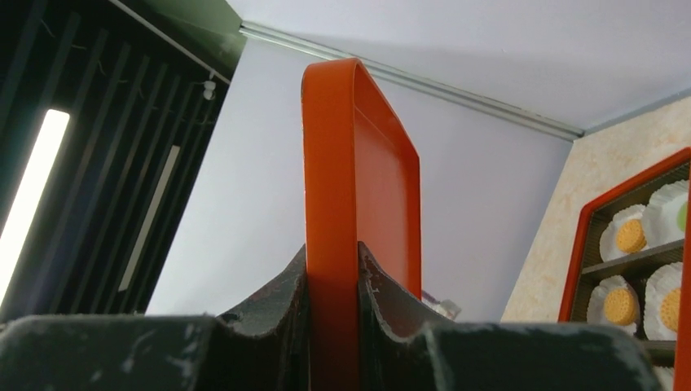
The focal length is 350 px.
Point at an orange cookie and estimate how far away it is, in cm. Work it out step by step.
Position in the image: (670, 301)
Opposite edges: (667, 328), (671, 291)
Size in pixels = sqrt((671 - 667)^2 + (328 - 291)^2) = 37 px
Actual size: about 4.0 cm
Distance = focal length * actual size / size in pixels = 350 * 4.0 / 37 = 37.8 cm
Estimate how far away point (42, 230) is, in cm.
183.8
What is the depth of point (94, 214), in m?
2.121
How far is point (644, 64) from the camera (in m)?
0.518
